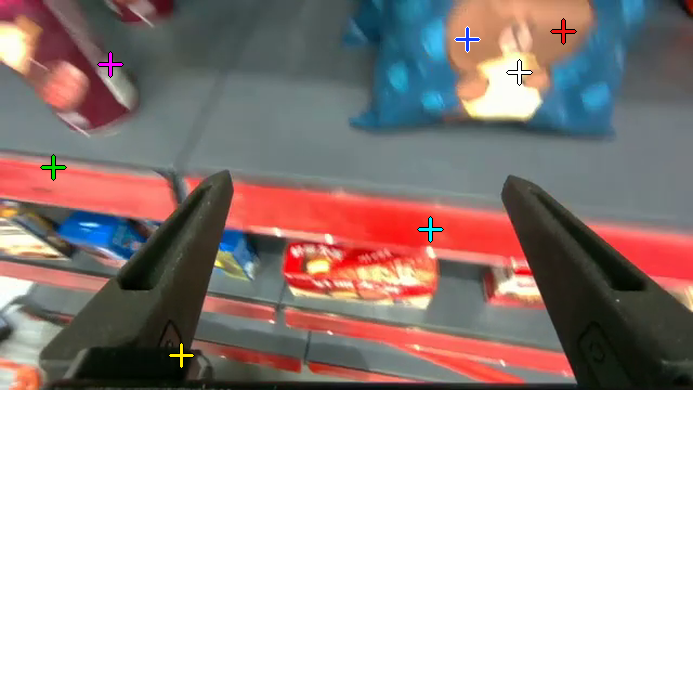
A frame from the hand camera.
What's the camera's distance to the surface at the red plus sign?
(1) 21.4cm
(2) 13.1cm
1
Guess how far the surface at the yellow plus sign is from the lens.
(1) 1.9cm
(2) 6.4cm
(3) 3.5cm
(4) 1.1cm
2
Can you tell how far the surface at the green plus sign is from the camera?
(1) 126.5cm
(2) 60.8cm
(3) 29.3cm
3
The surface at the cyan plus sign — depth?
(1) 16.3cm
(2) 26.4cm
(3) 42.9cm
2
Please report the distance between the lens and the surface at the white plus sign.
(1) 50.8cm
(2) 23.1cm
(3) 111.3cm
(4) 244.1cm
2
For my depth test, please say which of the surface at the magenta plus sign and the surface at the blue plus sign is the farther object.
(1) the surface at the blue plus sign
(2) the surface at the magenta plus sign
2
